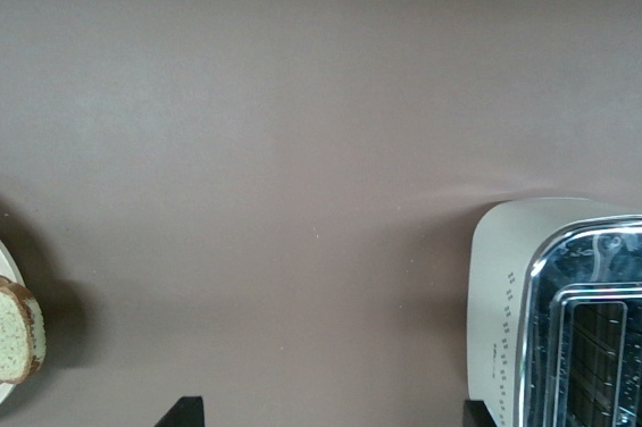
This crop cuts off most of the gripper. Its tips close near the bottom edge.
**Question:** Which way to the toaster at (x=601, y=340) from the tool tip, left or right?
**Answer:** Right

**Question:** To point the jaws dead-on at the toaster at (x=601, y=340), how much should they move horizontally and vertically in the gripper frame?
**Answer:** 18.6 centimetres to the right / 2.6 centimetres down

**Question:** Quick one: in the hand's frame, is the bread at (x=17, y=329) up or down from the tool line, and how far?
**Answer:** 4.6 centimetres down

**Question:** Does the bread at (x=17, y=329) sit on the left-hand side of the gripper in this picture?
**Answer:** Yep

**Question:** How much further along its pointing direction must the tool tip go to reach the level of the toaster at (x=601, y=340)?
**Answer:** 15.6 centimetres

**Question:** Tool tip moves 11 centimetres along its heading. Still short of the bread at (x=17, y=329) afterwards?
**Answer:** Yep

